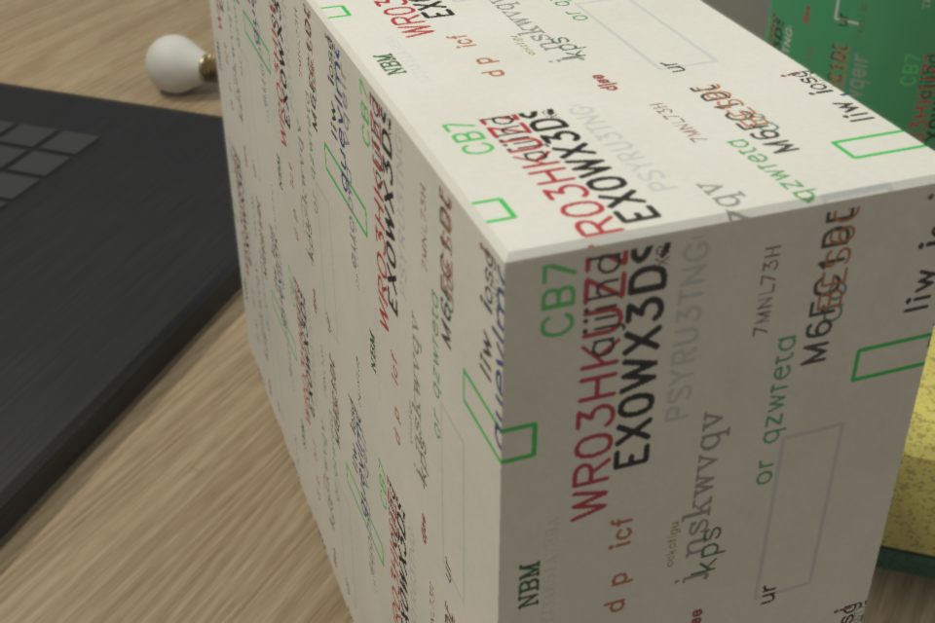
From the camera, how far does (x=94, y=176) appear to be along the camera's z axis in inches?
17.63

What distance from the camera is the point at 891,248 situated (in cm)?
15.3

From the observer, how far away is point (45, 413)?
33.1 cm

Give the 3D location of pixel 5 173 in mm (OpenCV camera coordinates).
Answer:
(-167, -50, 448)

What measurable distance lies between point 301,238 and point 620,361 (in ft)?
0.393

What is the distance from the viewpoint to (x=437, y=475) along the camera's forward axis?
181 mm

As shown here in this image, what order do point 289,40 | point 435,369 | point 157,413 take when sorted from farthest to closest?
point 157,413
point 289,40
point 435,369

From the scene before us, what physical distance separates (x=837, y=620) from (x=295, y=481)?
16.9 centimetres

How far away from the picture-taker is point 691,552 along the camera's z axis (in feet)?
0.559

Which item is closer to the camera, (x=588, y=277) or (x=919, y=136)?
(x=588, y=277)

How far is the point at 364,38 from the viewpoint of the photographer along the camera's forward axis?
18.9 cm

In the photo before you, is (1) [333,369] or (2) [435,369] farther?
(1) [333,369]

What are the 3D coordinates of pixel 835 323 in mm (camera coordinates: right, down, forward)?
(46, 2, 157)

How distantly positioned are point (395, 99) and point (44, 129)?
0.348 m

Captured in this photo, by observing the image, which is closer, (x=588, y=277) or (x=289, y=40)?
(x=588, y=277)

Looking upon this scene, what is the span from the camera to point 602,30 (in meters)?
0.192

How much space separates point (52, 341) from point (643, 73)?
237 mm

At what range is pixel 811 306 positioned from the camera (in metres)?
0.154

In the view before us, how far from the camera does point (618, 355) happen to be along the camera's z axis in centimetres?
14.7

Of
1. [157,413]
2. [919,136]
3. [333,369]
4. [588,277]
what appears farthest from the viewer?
[919,136]

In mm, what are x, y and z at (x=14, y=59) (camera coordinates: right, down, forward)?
(-210, -117, 575)

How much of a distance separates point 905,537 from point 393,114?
0.609ft

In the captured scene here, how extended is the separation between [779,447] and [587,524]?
0.092ft
